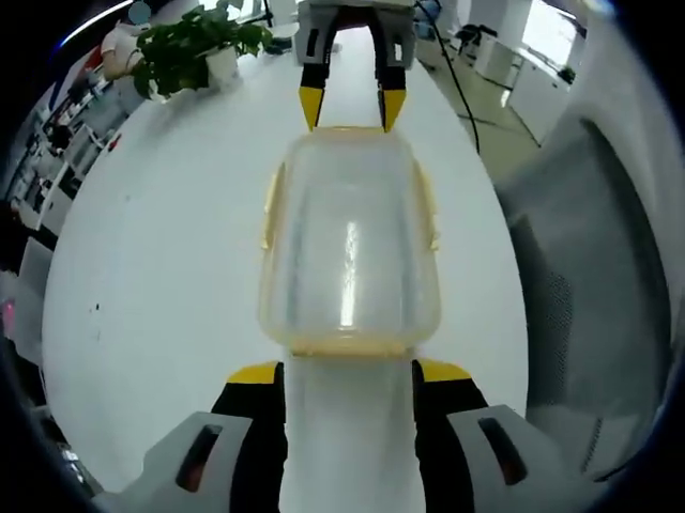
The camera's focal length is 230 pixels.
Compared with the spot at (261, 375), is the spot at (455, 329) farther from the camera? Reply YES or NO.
YES
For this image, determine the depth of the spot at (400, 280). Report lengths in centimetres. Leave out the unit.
20.1
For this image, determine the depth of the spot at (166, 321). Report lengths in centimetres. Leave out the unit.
18.6
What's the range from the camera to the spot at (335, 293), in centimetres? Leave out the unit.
19.7
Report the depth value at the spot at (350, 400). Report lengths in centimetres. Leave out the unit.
16.4
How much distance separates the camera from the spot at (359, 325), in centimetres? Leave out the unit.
18.5
